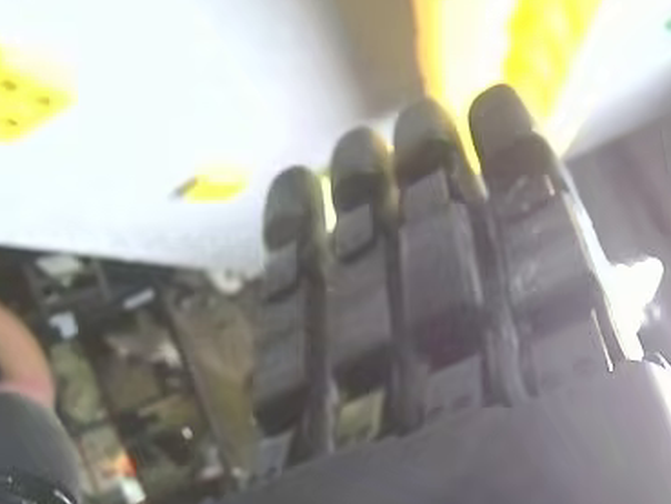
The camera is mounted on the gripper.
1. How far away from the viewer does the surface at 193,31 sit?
Around 276 mm.
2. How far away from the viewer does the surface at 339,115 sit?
Around 407 mm.
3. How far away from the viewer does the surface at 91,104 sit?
Around 289 mm.
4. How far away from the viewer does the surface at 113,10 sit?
Around 246 mm.
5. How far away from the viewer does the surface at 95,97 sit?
Around 286 mm.
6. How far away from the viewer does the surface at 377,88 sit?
Around 395 mm.
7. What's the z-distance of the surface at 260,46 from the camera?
Around 305 mm.
